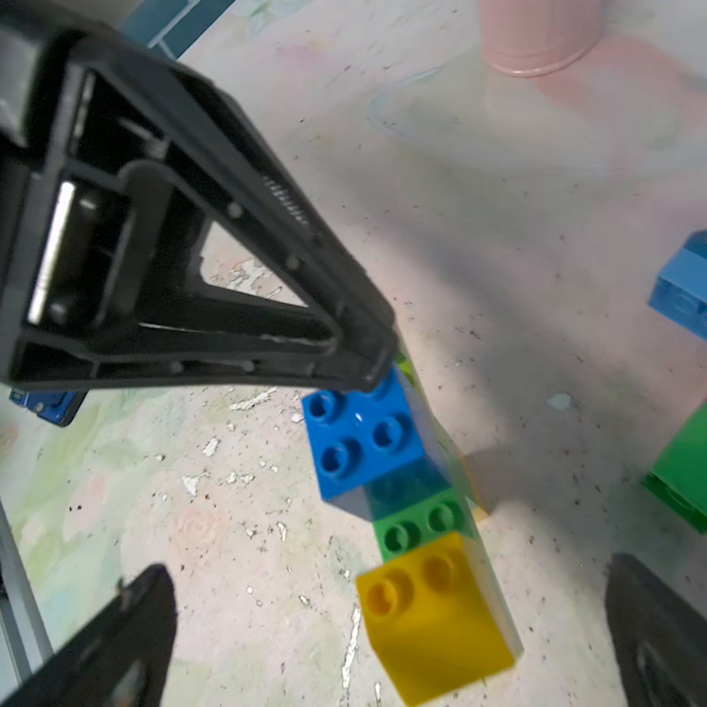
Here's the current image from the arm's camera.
How far must the jaws travel forward to reach the level of the blue brick at (360, 433)? Don't use digits. -> thirty-six millimetres
Vertical misalignment, gripper frame, to the blue brick at (360, 433): how much and which way? Don't use digits. -> up six millimetres
In the left-right direction, how far is the blue brick at (360, 433) from the fingers? Don't use digits. -> left six millimetres
